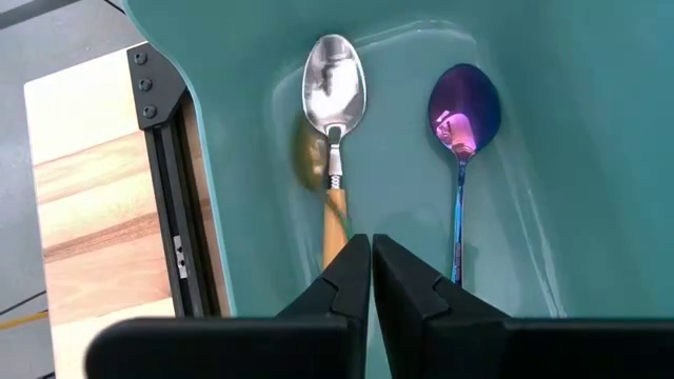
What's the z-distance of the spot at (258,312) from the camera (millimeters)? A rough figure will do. About 163 mm.
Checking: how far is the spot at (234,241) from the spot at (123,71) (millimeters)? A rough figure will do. About 193 mm.
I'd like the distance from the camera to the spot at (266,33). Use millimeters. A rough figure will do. About 199 mm.
